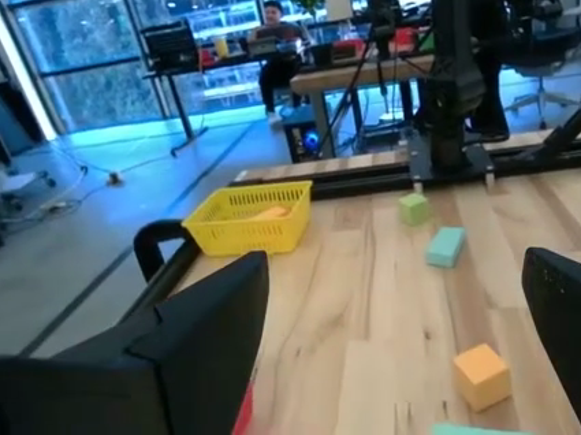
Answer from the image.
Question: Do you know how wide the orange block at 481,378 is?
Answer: approx. 4.2 centimeters

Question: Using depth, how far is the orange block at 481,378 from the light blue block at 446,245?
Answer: approx. 20.5 centimeters

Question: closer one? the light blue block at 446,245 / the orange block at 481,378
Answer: the orange block

